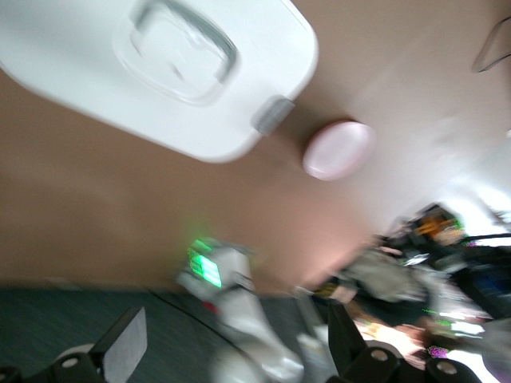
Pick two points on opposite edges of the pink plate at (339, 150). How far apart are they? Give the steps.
Real span ≈ 18.5 cm
Opposite edges: (313, 176), (361, 123)
Span in the image = sqrt((361 - 313)^2 + (176 - 123)^2) = 72 px
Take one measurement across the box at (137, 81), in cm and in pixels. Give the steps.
Real span ≈ 34.1 cm
Opposite edges: (17, 81), (308, 81)
Span in the image = 308 - 17 = 291 px
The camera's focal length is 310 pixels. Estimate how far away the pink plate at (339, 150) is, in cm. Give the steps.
Depth = focal length * real span / span in the image = 310 * 18.5 / 72 = 79.7 cm
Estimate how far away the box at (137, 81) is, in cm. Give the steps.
Depth = focal length * real span / span in the image = 310 * 34.1 / 291 = 36.3 cm
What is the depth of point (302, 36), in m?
0.385
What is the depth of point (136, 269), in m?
0.892
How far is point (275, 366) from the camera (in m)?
0.760
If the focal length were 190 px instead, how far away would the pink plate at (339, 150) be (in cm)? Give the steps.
Depth = focal length * real span / span in the image = 190 * 18.5 / 72 = 48.8 cm
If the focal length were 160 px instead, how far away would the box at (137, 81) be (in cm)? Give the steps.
Depth = focal length * real span / span in the image = 160 * 34.1 / 291 = 18.7 cm
